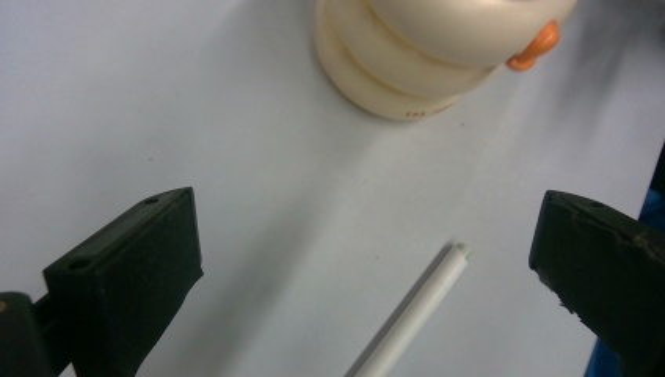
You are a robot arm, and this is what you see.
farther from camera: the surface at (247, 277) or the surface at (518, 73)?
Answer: The surface at (518, 73)
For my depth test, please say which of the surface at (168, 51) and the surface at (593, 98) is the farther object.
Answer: The surface at (593, 98)
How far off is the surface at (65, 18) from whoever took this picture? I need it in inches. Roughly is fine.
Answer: About 7 in
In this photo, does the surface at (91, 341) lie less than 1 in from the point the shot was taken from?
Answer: No
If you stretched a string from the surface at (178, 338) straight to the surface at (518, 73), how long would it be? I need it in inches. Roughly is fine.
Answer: About 11 in
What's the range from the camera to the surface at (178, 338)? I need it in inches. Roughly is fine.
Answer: About 7 in
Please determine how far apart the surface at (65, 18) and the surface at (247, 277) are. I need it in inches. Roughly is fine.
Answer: About 7 in
